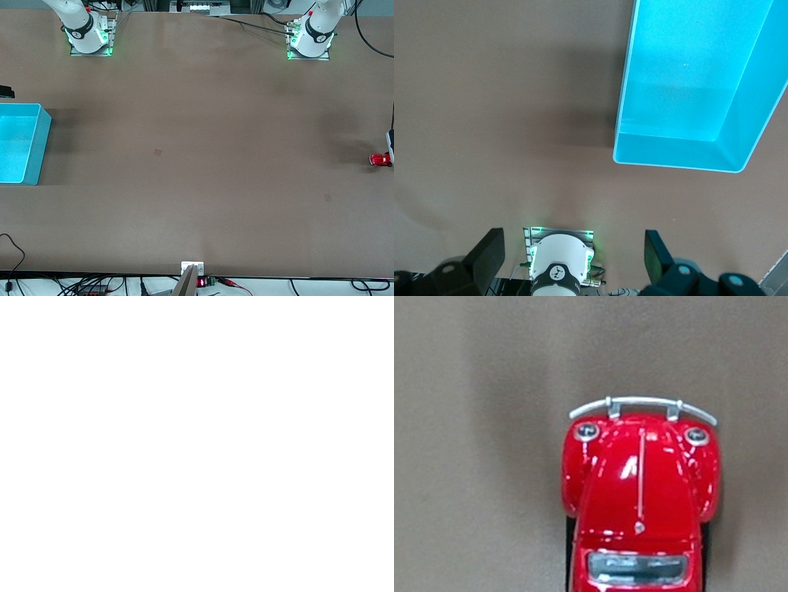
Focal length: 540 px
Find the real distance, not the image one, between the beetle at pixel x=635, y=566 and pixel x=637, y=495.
approx. 19 mm

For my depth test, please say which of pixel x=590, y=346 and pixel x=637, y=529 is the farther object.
pixel x=590, y=346

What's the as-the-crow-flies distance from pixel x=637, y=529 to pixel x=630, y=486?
approx. 11 mm

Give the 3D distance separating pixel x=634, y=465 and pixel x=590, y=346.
approx. 43 mm

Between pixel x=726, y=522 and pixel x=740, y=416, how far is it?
approx. 35 mm

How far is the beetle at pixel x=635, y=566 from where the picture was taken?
approx. 142 mm

